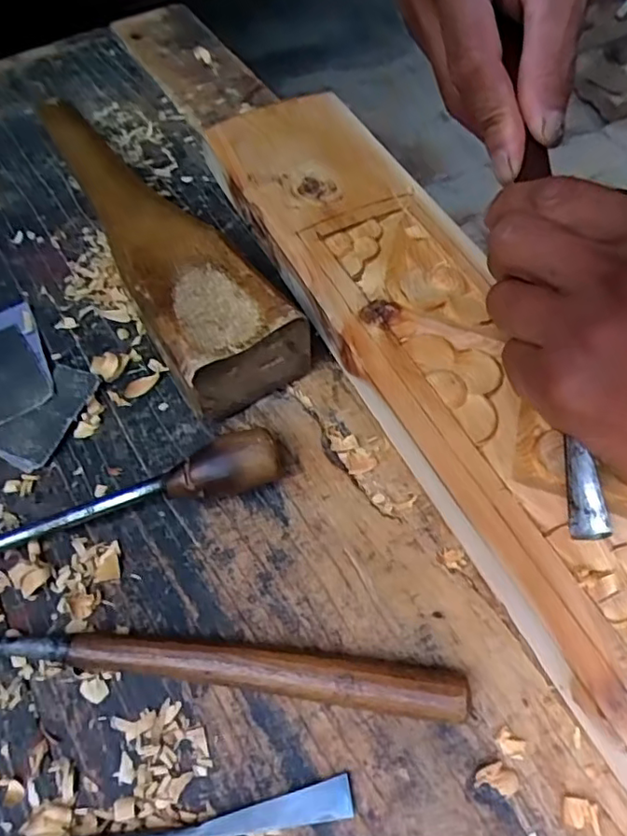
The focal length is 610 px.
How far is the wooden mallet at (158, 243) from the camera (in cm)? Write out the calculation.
Edge pixels: (63, 101), (233, 415)
Actual size ≈ 21.2 cm
Apparent size = √((233 − 63)² + (415 − 101)²) = 357 px
Depth = focal length × actual size ÷ apparent size = 610 × 21.2 ÷ 357 = 36.2 cm
